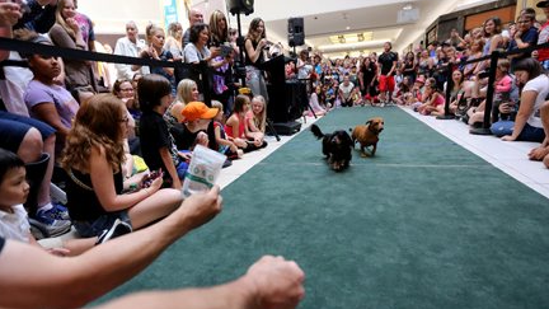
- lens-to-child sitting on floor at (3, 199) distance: 143 centimetres
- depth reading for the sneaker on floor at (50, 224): 206 centimetres
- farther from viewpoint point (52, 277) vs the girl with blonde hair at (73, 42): the girl with blonde hair at (73, 42)
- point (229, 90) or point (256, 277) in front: point (256, 277)
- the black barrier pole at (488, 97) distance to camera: 414 centimetres
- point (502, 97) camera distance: 417 centimetres
